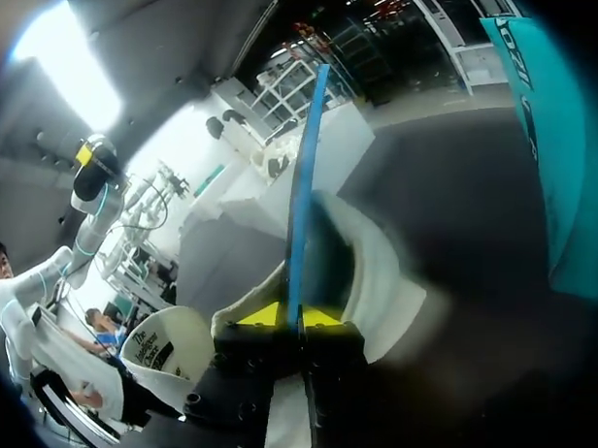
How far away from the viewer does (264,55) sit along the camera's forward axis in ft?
11.40

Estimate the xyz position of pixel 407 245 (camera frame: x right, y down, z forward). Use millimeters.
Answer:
(111, 22, 189)

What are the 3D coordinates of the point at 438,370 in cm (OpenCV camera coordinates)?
(10.0, 10.3, 9.1)

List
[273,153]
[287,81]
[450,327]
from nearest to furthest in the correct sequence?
1. [450,327]
2. [273,153]
3. [287,81]

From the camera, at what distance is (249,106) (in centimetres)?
428.4

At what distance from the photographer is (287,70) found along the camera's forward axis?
8.822 ft

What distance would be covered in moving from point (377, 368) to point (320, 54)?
11.703ft

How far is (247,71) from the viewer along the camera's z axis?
3.89 metres

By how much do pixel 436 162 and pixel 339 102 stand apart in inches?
124.03

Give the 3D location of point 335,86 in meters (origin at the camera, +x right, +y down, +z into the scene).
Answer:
(0.605, -2.225, 2.750)

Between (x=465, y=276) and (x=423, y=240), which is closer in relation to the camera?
(x=465, y=276)

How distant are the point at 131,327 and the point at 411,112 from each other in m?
3.92

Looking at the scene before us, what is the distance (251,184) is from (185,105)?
4.60 meters

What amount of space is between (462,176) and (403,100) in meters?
3.14

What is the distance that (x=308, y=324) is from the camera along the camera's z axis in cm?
8.6

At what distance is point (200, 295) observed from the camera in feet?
1.53

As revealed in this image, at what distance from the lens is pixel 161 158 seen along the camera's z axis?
351.3cm

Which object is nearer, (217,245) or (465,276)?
(465,276)

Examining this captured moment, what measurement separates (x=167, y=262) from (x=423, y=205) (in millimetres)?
3830

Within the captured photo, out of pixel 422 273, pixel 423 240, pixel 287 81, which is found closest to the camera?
pixel 422 273

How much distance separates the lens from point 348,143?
1.160 ft

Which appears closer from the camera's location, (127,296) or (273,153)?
(273,153)

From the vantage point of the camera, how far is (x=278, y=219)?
0.952 ft
